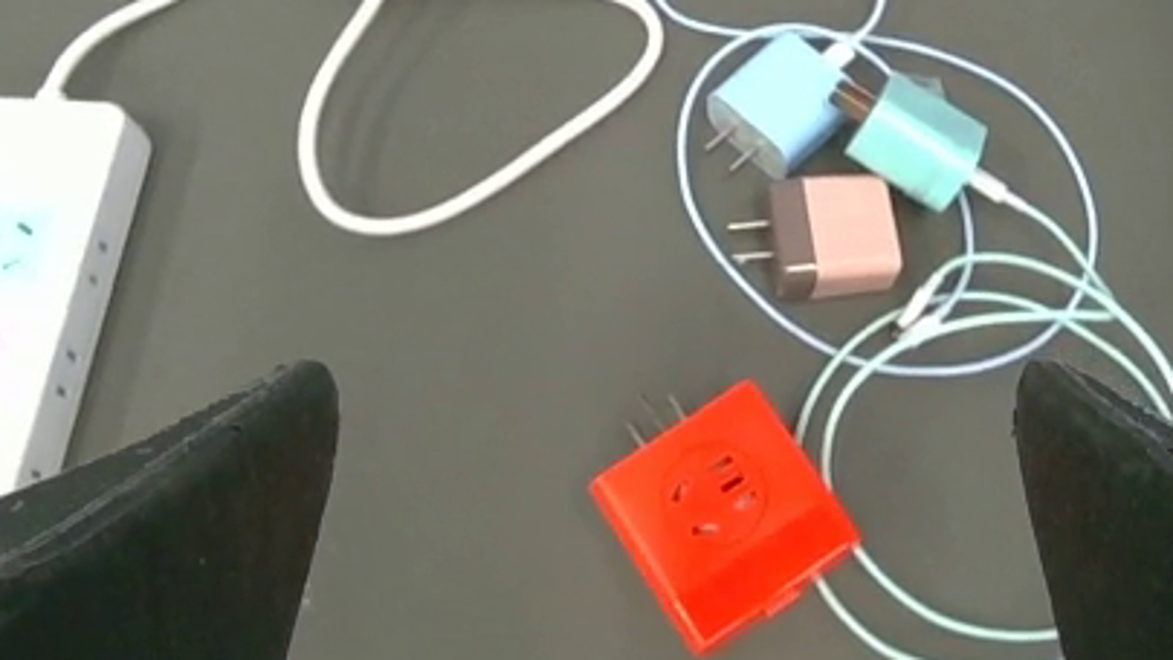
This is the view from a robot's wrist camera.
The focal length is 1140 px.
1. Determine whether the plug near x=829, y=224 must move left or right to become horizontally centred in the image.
left
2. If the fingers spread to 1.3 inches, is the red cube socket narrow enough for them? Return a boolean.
false
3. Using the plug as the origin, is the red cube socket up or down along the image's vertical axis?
down
